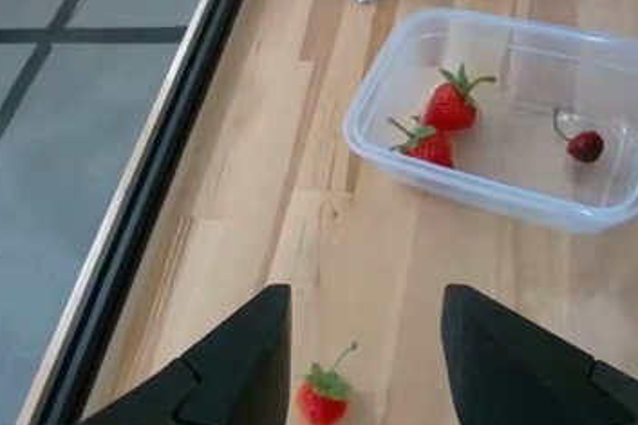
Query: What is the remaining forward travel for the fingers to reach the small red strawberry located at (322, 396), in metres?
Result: 0.166 metres
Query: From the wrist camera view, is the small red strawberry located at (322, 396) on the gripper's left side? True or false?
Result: true
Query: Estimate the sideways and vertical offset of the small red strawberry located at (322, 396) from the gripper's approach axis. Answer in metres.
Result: left: 0.012 metres; down: 0.145 metres
